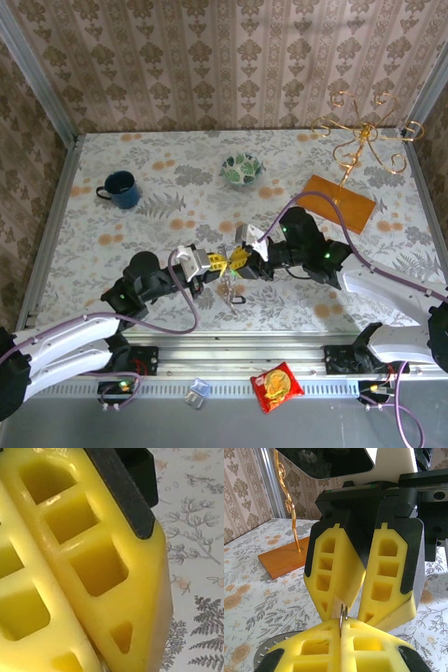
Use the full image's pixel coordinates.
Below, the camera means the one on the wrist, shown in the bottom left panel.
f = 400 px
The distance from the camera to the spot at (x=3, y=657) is 3.1 inches.
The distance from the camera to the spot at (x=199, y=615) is 12.6 inches.
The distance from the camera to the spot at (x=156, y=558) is 3.5 inches.
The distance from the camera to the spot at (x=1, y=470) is 3.7 inches.
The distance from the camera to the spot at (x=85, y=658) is 3.1 inches.
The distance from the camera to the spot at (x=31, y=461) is 3.7 inches.
